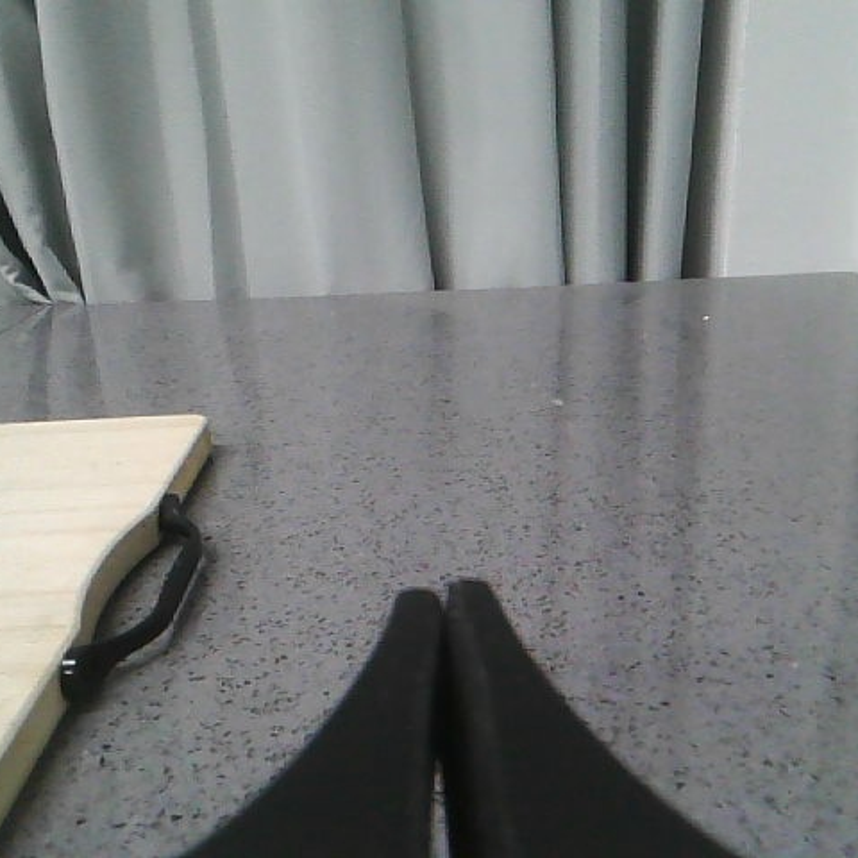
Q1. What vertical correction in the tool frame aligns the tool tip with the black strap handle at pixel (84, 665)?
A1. 0.088 m down

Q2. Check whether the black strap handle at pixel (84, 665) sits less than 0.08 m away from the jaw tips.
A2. no

